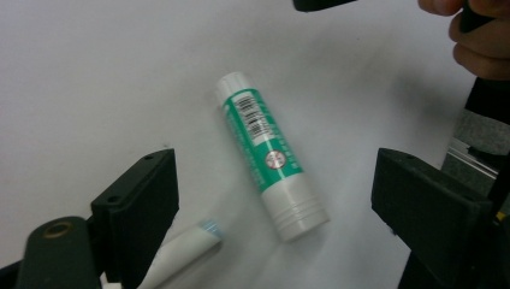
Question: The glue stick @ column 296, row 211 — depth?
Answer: 4.7 in

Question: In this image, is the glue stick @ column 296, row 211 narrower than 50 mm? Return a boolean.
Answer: True

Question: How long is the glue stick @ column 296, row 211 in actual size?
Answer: 3.8 in

